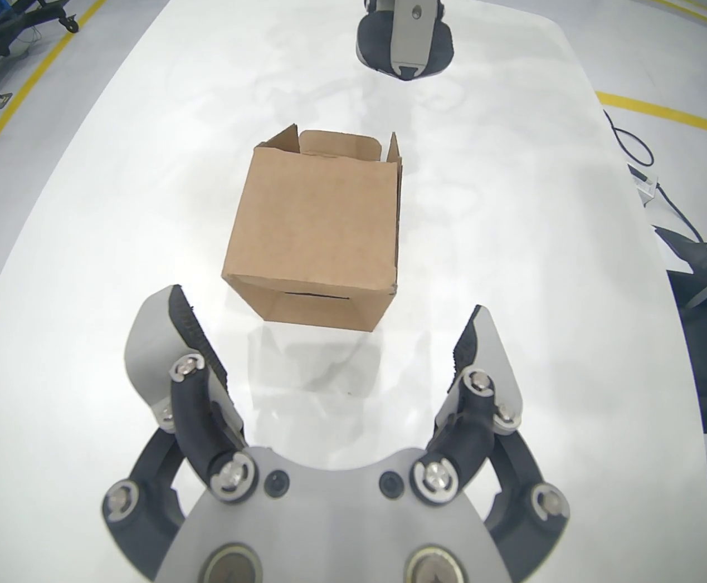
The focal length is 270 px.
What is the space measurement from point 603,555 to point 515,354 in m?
0.138

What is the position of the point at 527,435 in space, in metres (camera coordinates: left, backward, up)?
(-0.118, -0.179, -0.097)

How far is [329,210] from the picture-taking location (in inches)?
5.20

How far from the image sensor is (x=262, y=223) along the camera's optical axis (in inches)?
4.95

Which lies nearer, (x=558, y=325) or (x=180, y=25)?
(x=558, y=325)

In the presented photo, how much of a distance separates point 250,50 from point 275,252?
33.7cm

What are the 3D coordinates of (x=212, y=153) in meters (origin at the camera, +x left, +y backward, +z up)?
(0.133, -0.242, 0.130)

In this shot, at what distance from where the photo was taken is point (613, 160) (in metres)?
0.287

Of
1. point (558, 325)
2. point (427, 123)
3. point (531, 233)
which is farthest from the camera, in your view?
point (427, 123)

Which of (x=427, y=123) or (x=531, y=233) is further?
(x=427, y=123)

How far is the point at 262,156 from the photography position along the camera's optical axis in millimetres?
141

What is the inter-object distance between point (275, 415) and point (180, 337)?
0.112m

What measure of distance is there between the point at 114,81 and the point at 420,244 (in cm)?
39.2

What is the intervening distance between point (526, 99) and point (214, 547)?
0.445m

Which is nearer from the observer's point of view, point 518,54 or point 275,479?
point 275,479

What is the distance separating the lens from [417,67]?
15.4 cm

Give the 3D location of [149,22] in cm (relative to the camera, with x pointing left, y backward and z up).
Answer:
(116.9, -133.5, 156.0)

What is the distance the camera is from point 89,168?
226 millimetres

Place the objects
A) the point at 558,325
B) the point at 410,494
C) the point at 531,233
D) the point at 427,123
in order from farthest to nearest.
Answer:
the point at 427,123 → the point at 531,233 → the point at 558,325 → the point at 410,494

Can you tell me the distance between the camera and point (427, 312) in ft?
0.673

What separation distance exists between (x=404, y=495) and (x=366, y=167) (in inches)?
5.58

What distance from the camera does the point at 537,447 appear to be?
17.6 cm

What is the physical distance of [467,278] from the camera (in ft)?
0.718
